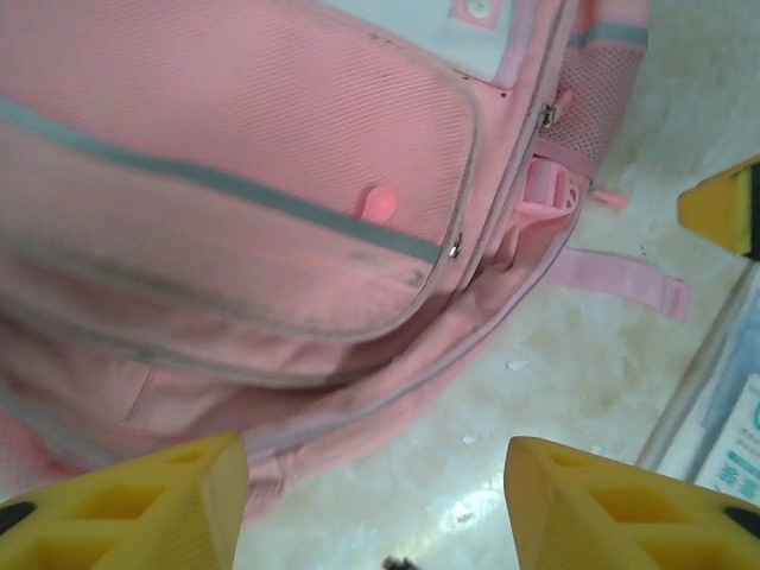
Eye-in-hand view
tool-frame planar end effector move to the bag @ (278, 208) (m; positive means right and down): (-0.042, -0.015)
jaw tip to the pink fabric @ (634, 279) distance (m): 0.270
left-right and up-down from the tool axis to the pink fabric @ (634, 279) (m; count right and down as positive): (0.168, 0.055)
